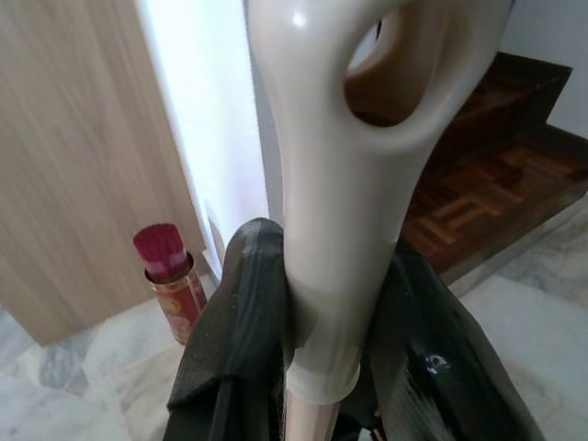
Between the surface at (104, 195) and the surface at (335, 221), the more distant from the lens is the surface at (104, 195).
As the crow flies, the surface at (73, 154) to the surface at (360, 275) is 31.5 inches.
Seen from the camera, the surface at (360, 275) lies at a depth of 2.6 inches.
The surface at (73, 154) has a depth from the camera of 28.5 inches.
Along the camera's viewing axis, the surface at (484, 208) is 37.1 inches out.
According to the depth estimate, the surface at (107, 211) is 32.3 inches from the camera.
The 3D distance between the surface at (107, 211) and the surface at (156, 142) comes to 7.4 inches.
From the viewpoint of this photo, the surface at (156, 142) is 31.3 inches away.
